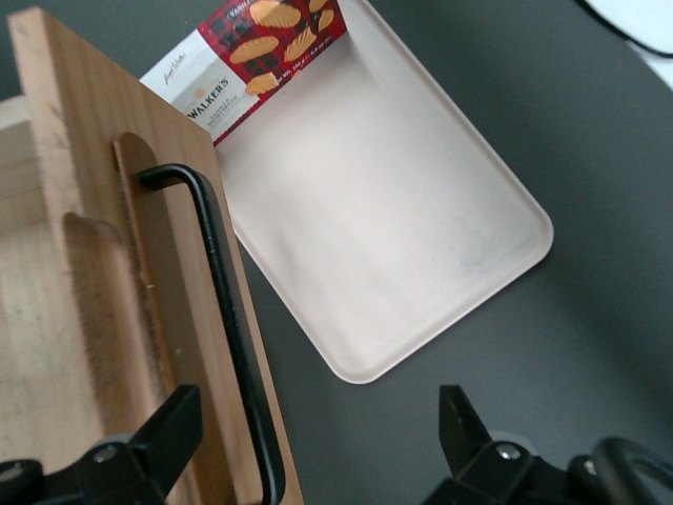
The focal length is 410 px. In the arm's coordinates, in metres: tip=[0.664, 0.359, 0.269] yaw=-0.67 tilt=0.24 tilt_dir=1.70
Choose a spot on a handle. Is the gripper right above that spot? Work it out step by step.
Handle: pixel (226, 305)
Going straight down, the gripper lands at: (379, 312)
Error right in the picture ≈ -0.044 m
Error up in the picture ≈ 0.031 m
Picture right, in the arm's axes = (cos(yaw), sin(yaw)) = (cos(-0.67), sin(-0.67)) = (0.784, -0.621)
Picture up, in the arm's axes = (-sin(yaw), cos(yaw)) = (0.621, 0.784)
Move = error right × picture right + error up × picture up = -0.044 × (0.784, -0.621) + 0.031 × (0.621, 0.784) = (-0.015, 0.052) m
Goal = tip + move = (0.664, 0.359) + (-0.015, 0.052) = (0.649, 0.411) m
Distance to move = √((-0.015)² + 0.052²) = 0.054 m
Lined up (within 0.02 m)? 0.054 ≥ 0.02, so no
